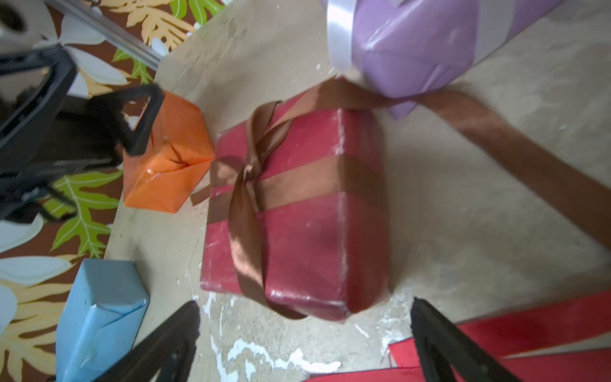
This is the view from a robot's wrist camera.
Would you need to slide right to line up with the lilac gift box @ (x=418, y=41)? Reply YES or NO.
=> YES.
Please say distance from gripper finger tip until the brown ribbon @ (x=512, y=152). No need to be exact.
=> About 16 centimeters.
How far should I advance the hand so its fingertips are level with the lilac gift box? No need to be exact.
=> About 9 centimeters.
vertical offset of the lilac gift box from the tool axis in the gripper frame? No need to be exact.
=> Up: 10 centimeters.
